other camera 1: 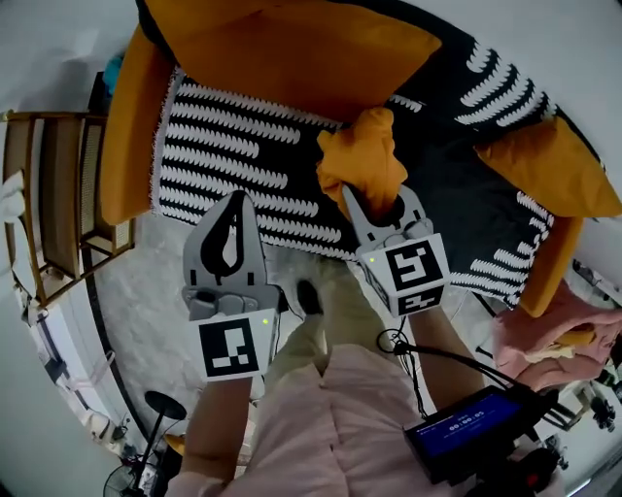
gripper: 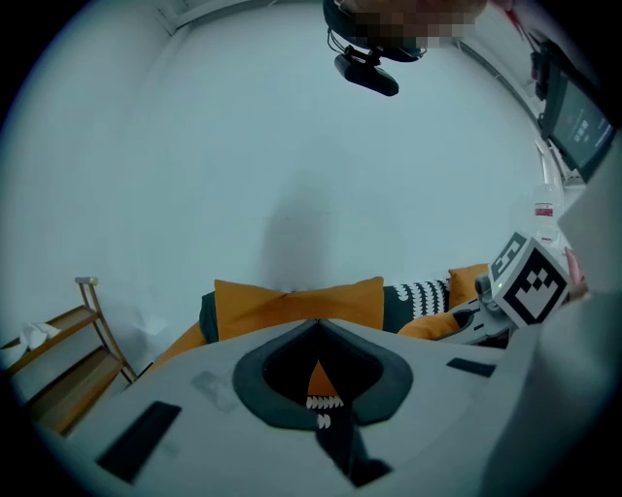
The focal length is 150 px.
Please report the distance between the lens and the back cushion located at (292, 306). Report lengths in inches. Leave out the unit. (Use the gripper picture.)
14.0
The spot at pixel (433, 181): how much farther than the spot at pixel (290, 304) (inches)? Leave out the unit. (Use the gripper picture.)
6.3
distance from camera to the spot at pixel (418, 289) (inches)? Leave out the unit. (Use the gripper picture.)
19.1
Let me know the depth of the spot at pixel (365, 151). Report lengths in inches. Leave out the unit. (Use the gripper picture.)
19.0
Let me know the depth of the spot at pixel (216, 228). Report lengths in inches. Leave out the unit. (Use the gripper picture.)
18.9
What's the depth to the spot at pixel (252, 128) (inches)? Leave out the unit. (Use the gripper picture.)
17.5
